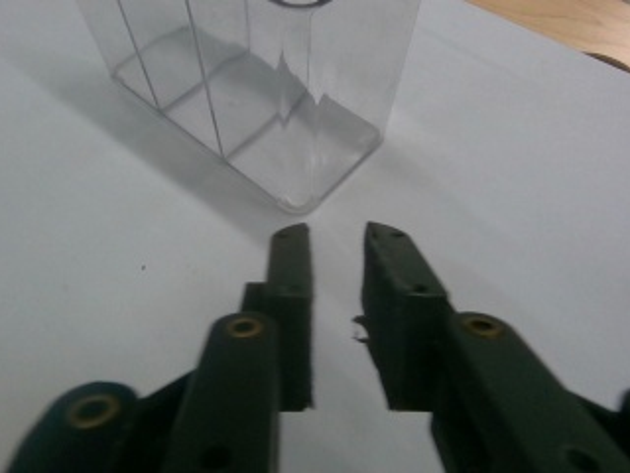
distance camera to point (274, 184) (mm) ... 162
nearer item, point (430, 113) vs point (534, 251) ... point (534, 251)
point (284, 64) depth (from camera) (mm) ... 109
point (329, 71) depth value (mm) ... 113
